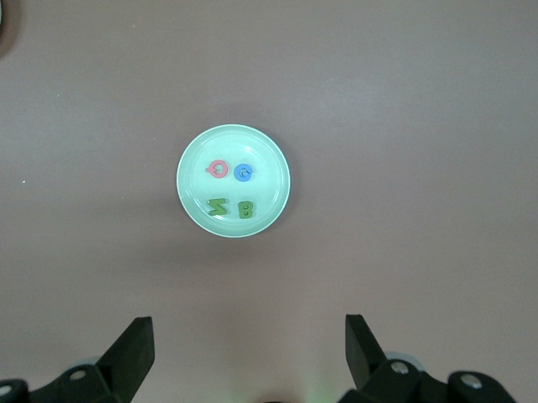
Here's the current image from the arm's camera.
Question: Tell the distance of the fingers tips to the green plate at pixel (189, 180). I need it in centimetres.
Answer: approximately 44.9 cm

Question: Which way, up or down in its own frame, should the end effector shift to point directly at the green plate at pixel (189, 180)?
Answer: up

